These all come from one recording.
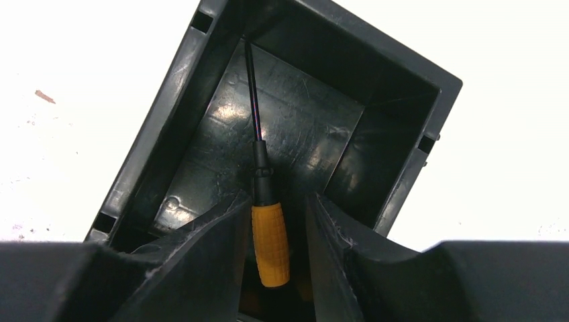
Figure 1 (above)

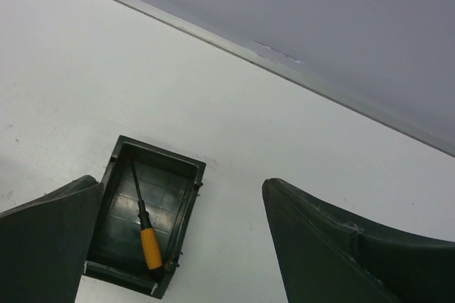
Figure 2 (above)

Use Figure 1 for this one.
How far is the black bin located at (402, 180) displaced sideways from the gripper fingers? Relative to the jaws, the side-to-side position of the black bin located at (402, 180) is 0.059 metres to the right.
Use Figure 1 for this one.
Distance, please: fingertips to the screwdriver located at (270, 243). The distance separating the screwdriver located at (270, 243) from the fingertips is 0.044 metres.
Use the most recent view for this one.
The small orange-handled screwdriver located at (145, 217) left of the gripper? yes
